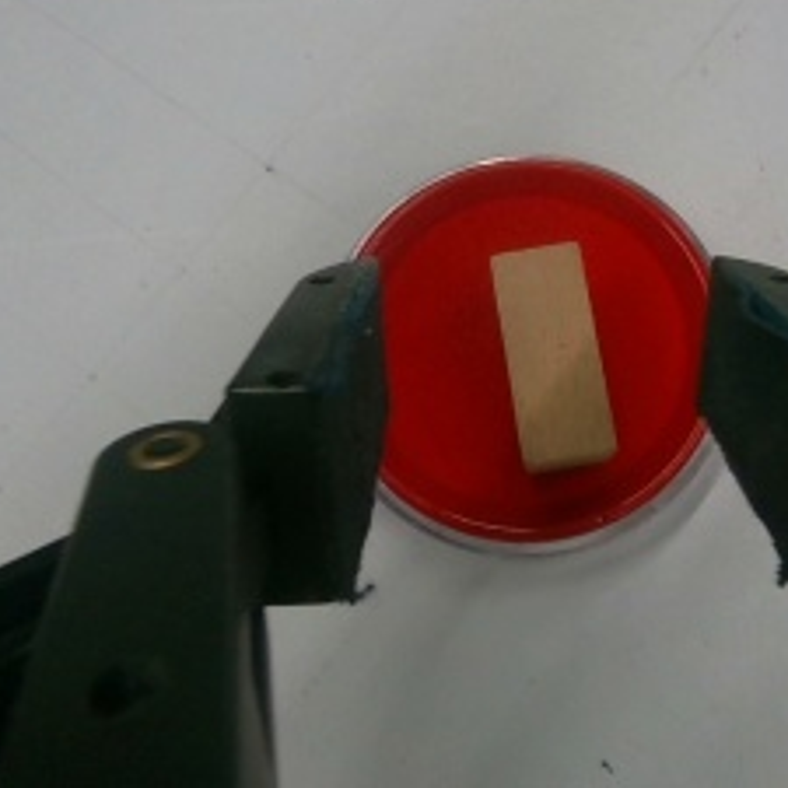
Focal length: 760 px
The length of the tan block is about 36 mm.
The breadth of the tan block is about 15 mm.
